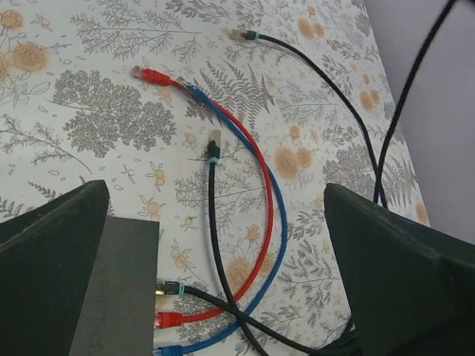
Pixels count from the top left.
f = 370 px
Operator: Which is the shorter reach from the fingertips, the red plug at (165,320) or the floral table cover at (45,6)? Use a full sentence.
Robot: Of the red plug at (165,320) and the floral table cover at (45,6), the one with less distance to the fingertips is the red plug.
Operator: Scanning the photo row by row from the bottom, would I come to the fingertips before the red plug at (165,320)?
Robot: No.
